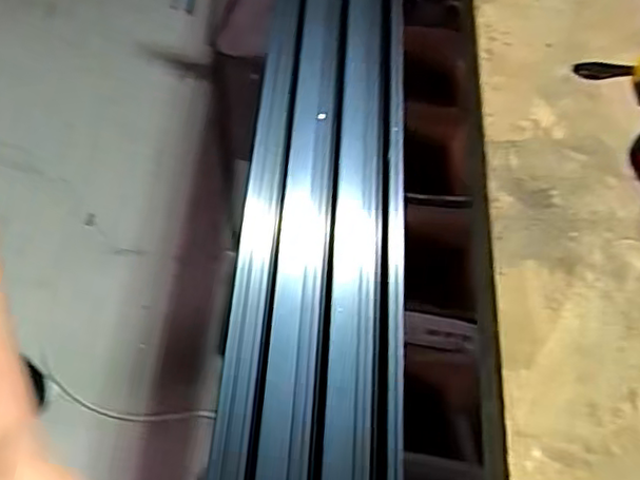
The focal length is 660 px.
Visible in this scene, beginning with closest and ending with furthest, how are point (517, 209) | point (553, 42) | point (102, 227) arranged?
1. point (517, 209)
2. point (553, 42)
3. point (102, 227)

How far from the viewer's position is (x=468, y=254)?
3.672 ft

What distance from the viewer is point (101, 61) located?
1790 millimetres

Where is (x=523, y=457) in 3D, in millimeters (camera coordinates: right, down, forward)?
(149, 162, 539)

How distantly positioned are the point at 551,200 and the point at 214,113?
131.5 centimetres

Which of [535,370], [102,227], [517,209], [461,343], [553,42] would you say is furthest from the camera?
[102,227]

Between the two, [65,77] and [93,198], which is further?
[65,77]

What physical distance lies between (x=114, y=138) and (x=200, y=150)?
0.234 metres

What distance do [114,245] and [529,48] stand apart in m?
1.063

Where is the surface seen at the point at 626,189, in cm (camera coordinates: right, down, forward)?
(28.5, -5.0, 67.9)

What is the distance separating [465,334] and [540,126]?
457 mm

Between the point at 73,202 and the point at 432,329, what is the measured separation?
3.092 feet

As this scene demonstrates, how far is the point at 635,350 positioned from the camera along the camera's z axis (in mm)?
602

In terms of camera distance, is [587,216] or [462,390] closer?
[587,216]

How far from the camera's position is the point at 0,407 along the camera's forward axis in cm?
32.5

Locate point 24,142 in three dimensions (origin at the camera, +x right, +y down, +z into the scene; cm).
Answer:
(-75.6, -24.8, 159.5)

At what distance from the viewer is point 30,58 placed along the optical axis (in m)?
1.692

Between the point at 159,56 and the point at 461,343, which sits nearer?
the point at 461,343

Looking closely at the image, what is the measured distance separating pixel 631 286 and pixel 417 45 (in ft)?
2.777

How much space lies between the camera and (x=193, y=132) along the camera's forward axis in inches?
70.23

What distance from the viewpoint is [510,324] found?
0.585 metres

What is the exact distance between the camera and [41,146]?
5.289 feet

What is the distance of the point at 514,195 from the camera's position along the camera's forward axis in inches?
25.76
